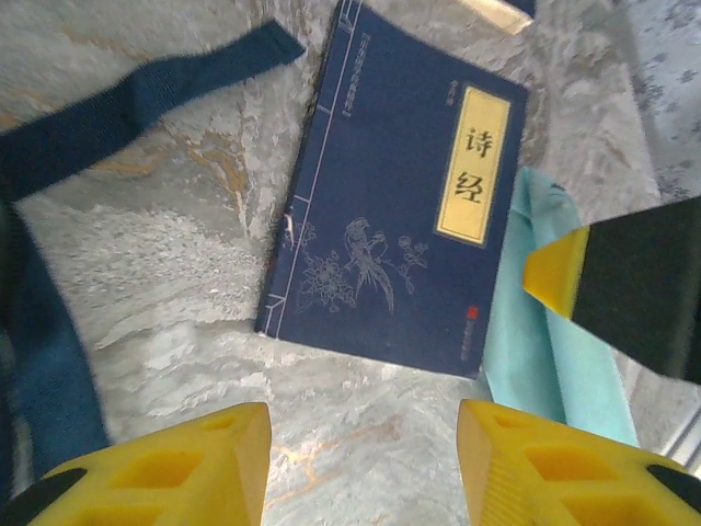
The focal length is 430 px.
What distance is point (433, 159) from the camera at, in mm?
Its depth is about 248 mm.
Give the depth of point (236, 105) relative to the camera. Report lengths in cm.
Depth: 20.6 cm.
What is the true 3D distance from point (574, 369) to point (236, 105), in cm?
Around 23.7 cm.
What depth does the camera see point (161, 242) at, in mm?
Estimated at 187 mm.
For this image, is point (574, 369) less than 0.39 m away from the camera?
yes
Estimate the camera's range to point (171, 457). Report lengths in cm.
About 7.1 cm.
